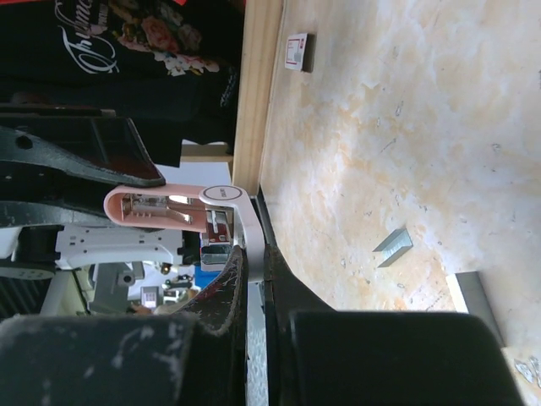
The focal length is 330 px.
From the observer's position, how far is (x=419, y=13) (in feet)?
0.634

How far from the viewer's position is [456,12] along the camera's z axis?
16.7 centimetres

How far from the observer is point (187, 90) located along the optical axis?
442 millimetres

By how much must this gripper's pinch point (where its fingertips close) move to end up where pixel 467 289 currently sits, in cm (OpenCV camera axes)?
(9.7, 2.0, 0.6)

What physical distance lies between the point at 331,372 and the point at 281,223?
0.475m

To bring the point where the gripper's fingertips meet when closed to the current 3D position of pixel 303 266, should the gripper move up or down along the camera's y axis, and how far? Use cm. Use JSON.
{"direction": "down", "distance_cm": 5.4}

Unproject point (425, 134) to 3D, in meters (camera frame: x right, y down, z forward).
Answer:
(0.091, -0.042, 0.192)

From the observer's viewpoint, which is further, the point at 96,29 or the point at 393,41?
the point at 96,29

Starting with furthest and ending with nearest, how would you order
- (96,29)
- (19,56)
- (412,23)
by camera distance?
(96,29), (19,56), (412,23)

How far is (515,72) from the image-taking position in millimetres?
138

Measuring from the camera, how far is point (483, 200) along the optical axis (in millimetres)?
155

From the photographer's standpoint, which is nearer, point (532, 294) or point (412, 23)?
point (532, 294)

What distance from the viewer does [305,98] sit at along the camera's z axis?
38.4cm

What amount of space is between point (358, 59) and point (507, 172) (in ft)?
0.528

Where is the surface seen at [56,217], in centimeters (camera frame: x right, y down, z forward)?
(-13.3, 0.7, 20.3)

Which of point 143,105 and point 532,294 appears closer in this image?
point 532,294

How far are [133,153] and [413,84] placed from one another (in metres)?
0.181

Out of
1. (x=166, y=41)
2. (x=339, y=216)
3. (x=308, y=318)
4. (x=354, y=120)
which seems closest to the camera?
(x=308, y=318)

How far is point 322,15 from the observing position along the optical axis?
13.00 inches

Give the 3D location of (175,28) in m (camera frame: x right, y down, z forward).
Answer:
(-0.172, -0.320, 0.593)

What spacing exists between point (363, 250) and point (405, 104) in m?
0.117

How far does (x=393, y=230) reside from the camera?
226 mm

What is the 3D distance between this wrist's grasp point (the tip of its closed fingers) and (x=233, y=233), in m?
0.024

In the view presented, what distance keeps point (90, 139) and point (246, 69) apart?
33.2 centimetres

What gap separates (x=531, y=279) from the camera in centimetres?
13.4

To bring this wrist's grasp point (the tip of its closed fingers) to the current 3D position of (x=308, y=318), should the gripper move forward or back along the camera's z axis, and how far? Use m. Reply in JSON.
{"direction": "back", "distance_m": 0.115}

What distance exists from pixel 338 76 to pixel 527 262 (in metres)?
0.220
